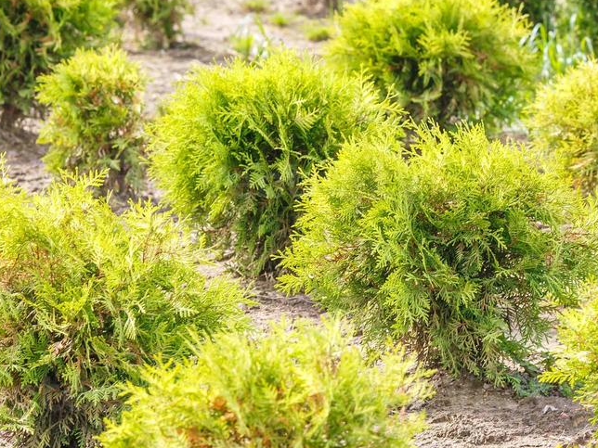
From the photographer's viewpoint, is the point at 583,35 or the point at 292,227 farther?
the point at 583,35

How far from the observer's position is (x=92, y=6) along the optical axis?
807cm

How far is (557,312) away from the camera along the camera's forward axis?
17.5 ft

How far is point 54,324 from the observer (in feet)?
15.6

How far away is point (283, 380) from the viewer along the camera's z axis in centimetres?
376

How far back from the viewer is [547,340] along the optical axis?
5.57 metres

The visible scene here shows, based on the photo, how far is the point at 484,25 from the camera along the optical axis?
702 cm

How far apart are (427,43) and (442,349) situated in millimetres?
2095

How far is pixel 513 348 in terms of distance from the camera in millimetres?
5244

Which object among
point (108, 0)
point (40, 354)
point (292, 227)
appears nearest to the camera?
point (40, 354)

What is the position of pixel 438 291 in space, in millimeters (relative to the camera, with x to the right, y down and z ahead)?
(504, 245, 5212)

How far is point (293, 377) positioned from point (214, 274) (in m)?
2.86

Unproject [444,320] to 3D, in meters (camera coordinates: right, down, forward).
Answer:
(0.53, 0.35, 5.27)

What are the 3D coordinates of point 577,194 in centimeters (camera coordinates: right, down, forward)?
(104, -11, 536)

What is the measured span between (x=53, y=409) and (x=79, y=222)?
2.08ft

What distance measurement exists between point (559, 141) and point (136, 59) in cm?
358

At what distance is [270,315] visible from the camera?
6076 millimetres

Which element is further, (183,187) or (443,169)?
(183,187)

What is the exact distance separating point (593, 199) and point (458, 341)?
75 centimetres

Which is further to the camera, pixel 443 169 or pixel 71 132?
pixel 71 132

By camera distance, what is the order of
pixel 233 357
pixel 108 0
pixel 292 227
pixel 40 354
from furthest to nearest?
pixel 108 0 > pixel 292 227 > pixel 40 354 > pixel 233 357

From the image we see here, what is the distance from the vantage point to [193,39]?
32.5 ft

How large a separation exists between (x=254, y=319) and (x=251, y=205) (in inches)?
19.9
